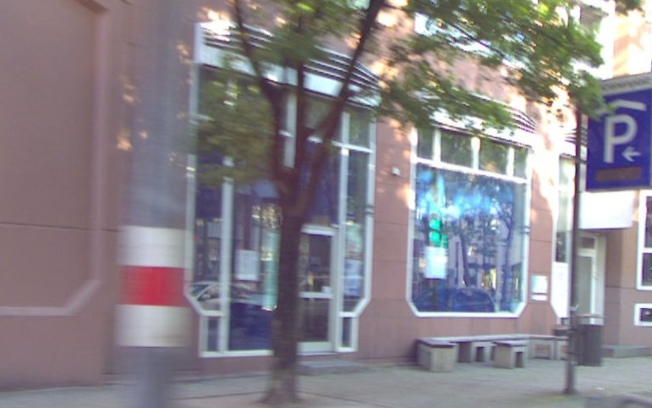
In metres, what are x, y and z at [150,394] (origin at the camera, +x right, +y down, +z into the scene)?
(-2.21, 2.31, 10.37)

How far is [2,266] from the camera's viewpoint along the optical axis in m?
10.6

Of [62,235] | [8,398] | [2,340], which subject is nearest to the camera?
[8,398]

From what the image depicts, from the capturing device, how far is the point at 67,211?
11239mm

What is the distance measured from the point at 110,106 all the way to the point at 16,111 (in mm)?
1311

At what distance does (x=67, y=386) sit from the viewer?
423 inches

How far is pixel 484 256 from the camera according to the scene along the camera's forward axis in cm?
1796

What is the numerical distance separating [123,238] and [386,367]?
521cm

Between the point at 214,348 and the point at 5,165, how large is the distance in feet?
13.4

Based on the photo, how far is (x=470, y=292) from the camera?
1738cm

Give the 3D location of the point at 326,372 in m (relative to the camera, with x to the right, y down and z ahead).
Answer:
(0.01, 2.59, 13.20)

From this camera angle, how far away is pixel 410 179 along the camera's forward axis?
52.1 feet

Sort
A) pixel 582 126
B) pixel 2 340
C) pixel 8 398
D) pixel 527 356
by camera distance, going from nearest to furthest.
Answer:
1. pixel 8 398
2. pixel 2 340
3. pixel 582 126
4. pixel 527 356

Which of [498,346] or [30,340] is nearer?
[30,340]

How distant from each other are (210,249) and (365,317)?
3.45 metres

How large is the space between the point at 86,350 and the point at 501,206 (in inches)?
402

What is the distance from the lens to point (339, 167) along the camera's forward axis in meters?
14.9

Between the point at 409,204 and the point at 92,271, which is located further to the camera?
the point at 409,204

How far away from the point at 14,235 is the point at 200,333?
3.12 metres

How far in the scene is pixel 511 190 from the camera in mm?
18617

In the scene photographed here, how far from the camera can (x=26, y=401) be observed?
9.50 metres

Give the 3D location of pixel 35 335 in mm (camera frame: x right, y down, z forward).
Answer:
(-3770, 1640, 10691)

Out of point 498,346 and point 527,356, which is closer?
point 498,346
